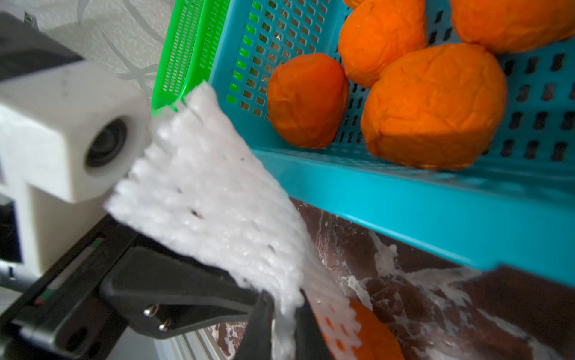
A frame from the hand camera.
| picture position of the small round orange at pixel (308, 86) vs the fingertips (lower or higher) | Higher. |
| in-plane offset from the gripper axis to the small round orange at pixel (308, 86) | 0.8 inches to the right, 3.1 inches up. |
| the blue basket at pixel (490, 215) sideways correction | 1.8 inches to the right. |
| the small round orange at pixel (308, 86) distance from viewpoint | 5.9 inches. |
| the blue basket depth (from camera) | 1.8 inches. |
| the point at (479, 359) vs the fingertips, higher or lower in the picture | Lower. |
